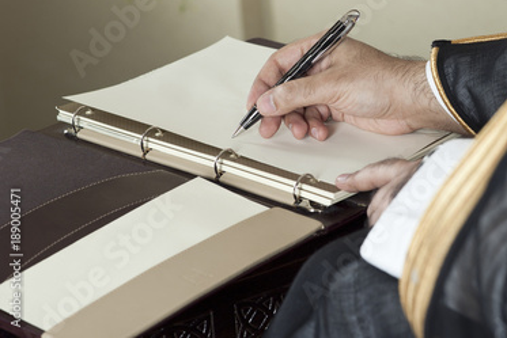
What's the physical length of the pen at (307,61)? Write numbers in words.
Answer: fourteen centimetres
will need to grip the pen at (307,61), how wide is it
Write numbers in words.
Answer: one centimetre
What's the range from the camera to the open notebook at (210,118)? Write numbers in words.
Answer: one hundred eight centimetres
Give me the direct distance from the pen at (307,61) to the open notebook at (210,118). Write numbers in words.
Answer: nine centimetres
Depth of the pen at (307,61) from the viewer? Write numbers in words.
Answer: one hundred twelve centimetres
